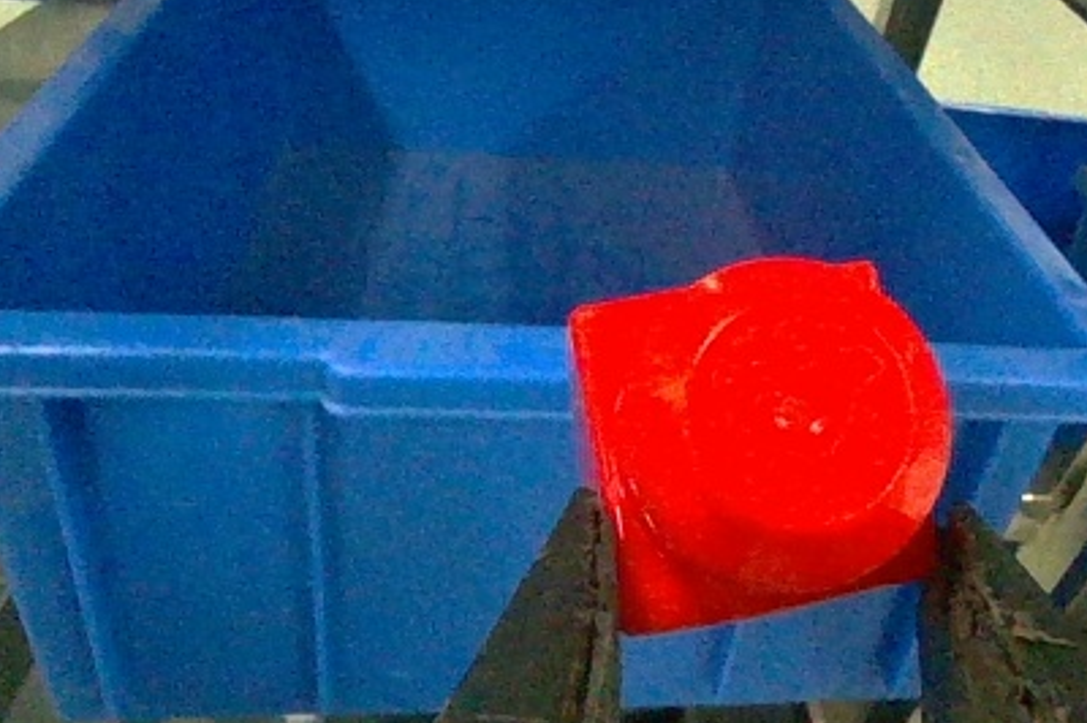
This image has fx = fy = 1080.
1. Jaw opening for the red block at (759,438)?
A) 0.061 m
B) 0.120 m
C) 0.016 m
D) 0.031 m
D)
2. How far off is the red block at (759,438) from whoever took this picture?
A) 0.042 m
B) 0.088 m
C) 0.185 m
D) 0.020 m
B)
